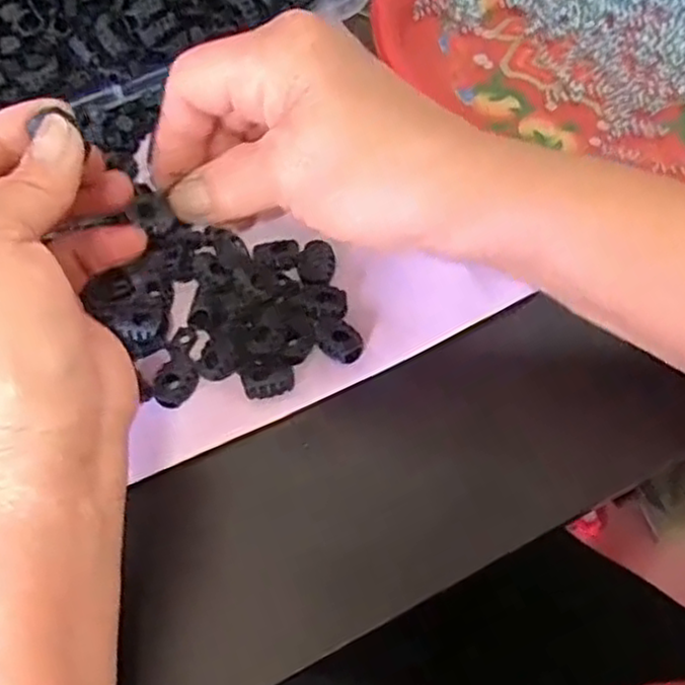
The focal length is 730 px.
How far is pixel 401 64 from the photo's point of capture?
0.376m

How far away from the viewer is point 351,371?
0.318 meters

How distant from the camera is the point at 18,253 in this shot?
21.8 centimetres

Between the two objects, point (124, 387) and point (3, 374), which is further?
point (124, 387)

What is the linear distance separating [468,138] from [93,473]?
0.158 m

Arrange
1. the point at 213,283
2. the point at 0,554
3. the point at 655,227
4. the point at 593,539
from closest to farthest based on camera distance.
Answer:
the point at 0,554 < the point at 655,227 < the point at 213,283 < the point at 593,539

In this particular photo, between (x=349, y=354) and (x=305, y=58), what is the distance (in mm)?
131

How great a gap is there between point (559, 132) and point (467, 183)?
0.538 ft

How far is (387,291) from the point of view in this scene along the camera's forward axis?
12.92 inches

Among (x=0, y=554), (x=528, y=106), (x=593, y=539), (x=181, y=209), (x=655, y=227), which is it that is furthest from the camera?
(x=593, y=539)

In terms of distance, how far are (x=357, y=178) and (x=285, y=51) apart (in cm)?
4.4

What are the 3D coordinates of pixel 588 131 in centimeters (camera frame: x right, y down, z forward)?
(12.4, -10.7, 37.1)

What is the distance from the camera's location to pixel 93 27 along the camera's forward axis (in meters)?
0.362

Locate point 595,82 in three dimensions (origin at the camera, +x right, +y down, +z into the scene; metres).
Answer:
(0.132, -0.136, 0.384)

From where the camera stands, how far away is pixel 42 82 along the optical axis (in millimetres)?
362

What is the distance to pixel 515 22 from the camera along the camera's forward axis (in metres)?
0.407

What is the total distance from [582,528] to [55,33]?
2.922 feet

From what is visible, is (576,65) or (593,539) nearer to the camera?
(576,65)

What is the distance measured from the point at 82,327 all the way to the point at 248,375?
93 mm

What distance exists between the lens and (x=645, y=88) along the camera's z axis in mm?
379

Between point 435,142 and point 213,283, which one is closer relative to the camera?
point 435,142

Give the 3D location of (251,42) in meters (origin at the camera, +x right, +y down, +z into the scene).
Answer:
(-0.029, -0.096, 0.233)

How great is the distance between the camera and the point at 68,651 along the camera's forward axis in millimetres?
215
